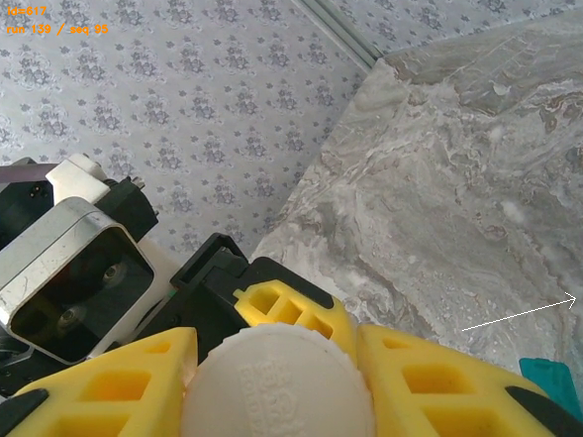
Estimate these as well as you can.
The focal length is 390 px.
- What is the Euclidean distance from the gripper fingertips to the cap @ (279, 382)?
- 0.6 inches.
